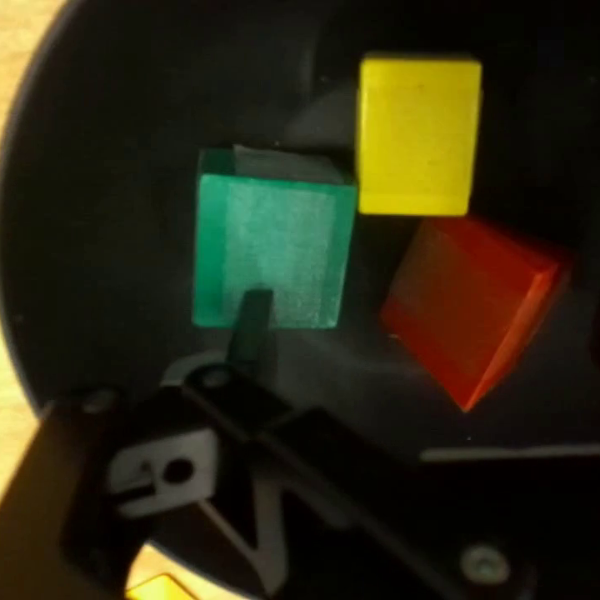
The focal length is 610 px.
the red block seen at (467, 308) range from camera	0.16 meters.
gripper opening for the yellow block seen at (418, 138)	0.03 meters.
